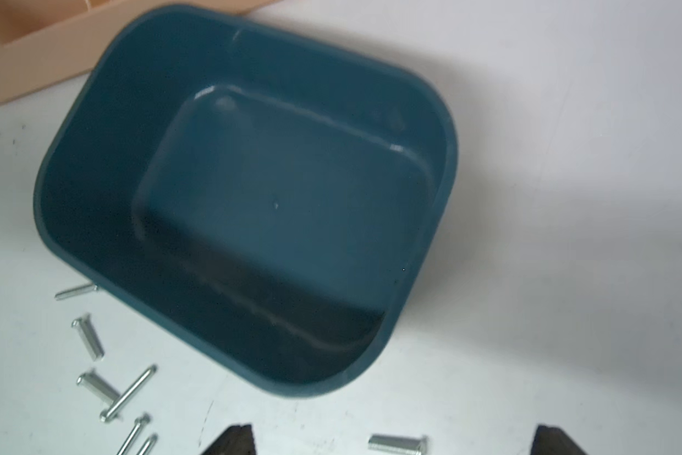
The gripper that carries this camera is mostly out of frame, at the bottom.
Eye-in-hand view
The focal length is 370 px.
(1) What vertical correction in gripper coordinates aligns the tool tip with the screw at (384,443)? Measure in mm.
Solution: down 112 millimetres
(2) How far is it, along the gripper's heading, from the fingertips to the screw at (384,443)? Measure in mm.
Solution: 82 millimetres
